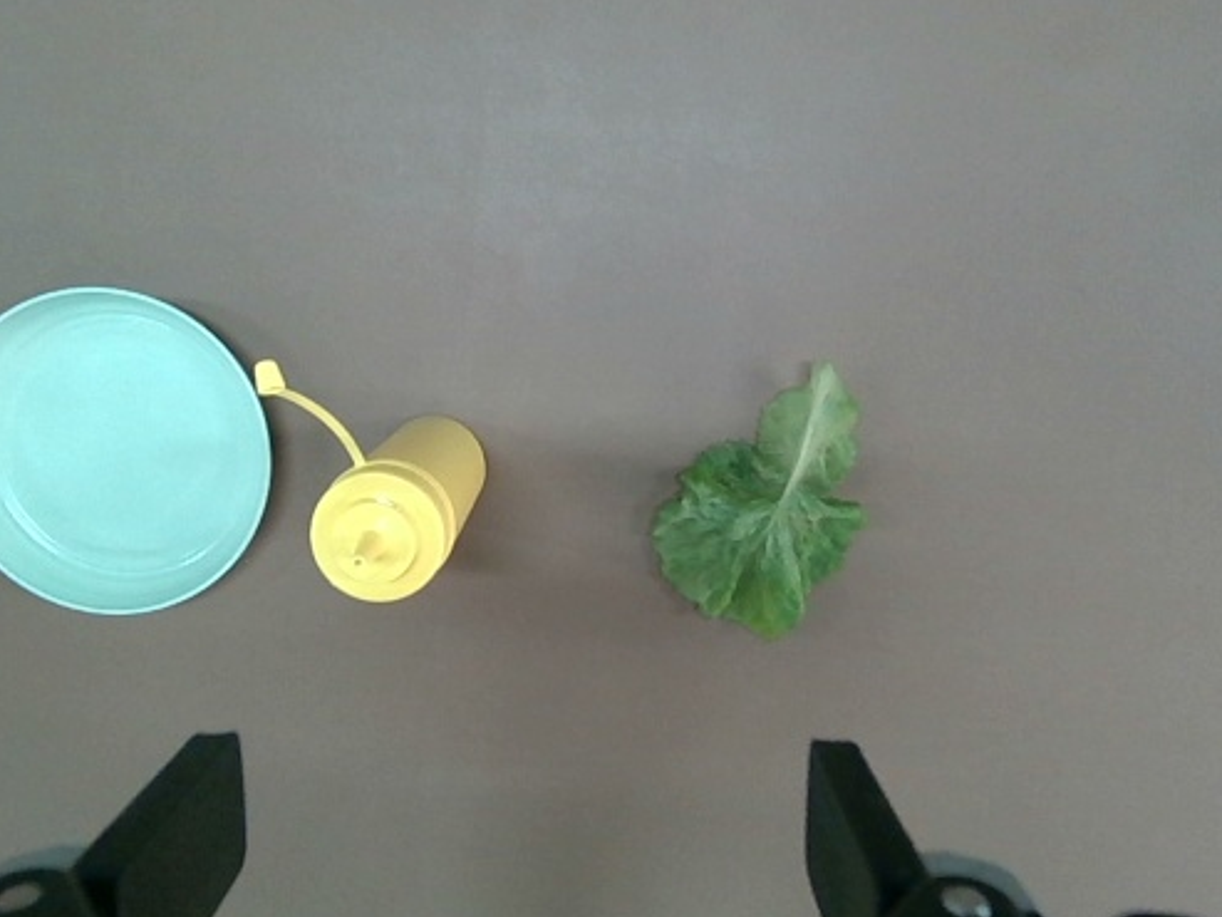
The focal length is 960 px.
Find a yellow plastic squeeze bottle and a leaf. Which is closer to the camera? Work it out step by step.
Yellow plastic squeeze bottle: at (390, 516), depth ~ 42.5 cm
Leaf: at (754, 529), depth ~ 58.3 cm
Compare the depths: 42.5 < 58.3
Answer: yellow plastic squeeze bottle
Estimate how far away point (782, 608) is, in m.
0.589
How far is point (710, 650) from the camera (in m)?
0.615
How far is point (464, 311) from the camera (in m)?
0.582
